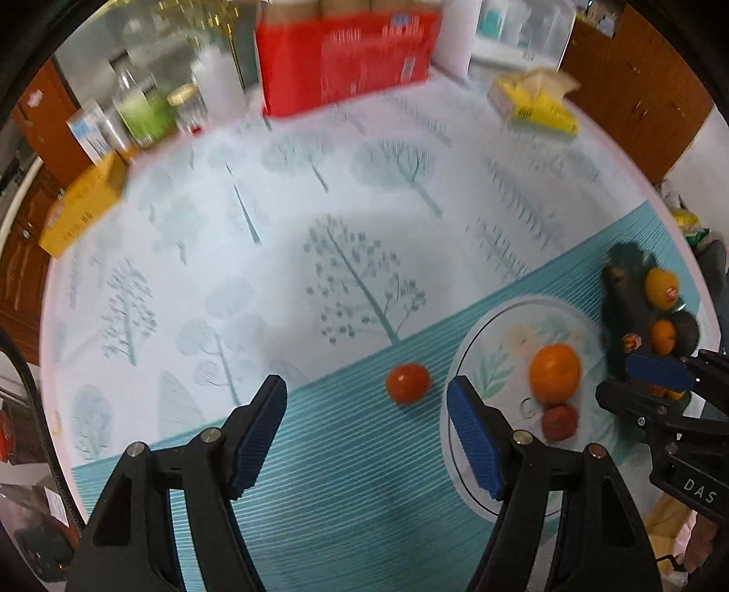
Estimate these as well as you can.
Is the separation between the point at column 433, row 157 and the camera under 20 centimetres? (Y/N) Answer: N
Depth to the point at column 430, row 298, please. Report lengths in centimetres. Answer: It's 21.4 centimetres away.
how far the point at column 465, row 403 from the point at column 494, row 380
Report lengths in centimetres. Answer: It's about 12.0 centimetres.
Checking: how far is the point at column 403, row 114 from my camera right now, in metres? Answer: The depth is 0.306 metres.
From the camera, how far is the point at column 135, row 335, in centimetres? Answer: Somewhere near 19.8 centimetres.
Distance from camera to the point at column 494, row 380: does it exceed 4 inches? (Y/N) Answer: Y
